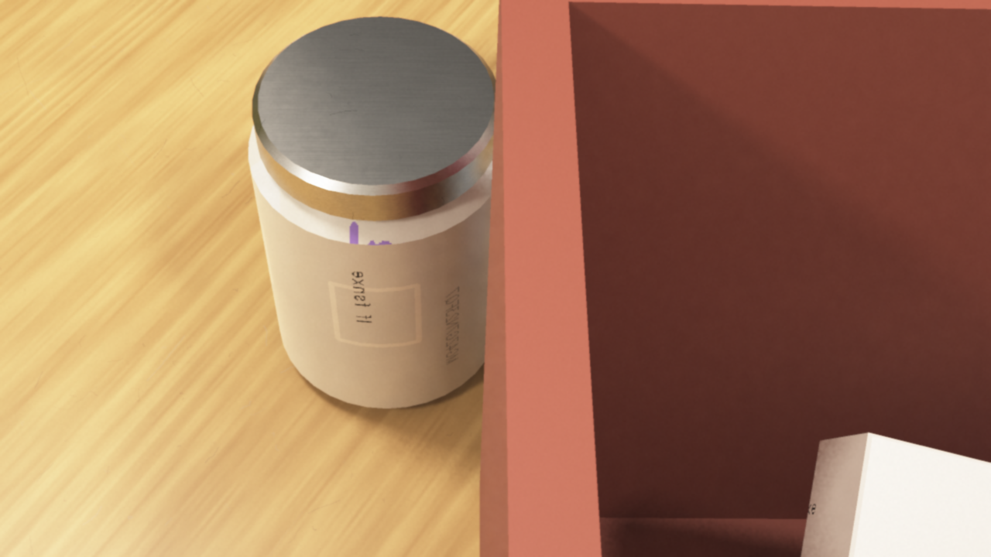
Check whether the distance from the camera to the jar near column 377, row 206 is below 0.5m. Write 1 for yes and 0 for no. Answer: 1
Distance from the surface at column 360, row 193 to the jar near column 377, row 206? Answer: about 0.007m
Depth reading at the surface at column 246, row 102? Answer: about 0.533m
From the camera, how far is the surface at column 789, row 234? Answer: about 0.304m
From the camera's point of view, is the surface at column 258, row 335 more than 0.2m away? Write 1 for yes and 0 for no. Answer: 1
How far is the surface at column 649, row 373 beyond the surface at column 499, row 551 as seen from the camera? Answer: about 0.135m
